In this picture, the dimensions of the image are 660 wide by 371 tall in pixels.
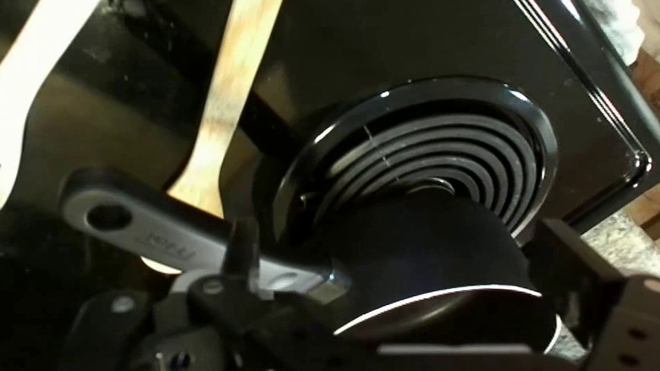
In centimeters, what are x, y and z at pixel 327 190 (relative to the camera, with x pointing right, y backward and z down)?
(-0.2, -35.7, 0.3)

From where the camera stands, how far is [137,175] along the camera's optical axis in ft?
1.062

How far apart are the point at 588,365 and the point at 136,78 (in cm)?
26.2

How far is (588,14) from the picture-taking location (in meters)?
0.324

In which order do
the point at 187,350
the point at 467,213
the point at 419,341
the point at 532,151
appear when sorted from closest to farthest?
the point at 187,350 < the point at 467,213 < the point at 532,151 < the point at 419,341

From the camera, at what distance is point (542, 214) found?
45.8cm

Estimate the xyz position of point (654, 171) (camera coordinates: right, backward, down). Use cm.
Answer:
(27.8, -44.9, -1.2)

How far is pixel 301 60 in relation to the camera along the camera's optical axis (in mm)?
298

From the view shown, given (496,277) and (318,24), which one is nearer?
(318,24)

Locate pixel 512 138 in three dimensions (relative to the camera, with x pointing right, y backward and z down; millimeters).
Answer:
(130, -369, -33)

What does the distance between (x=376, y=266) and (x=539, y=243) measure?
0.169m

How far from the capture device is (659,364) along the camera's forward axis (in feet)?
0.283

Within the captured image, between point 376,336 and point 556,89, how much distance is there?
0.242 meters

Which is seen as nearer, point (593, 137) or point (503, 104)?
point (503, 104)

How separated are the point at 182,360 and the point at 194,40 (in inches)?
8.01

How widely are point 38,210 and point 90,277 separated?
0.075 meters

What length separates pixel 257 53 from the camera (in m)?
0.279

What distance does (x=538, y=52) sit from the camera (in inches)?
13.20

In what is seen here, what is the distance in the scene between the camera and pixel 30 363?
426 mm

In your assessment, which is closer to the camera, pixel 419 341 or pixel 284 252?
pixel 284 252

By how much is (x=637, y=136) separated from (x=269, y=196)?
0.294m

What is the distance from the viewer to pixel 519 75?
0.345 m

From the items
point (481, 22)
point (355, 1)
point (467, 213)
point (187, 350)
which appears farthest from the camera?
point (467, 213)
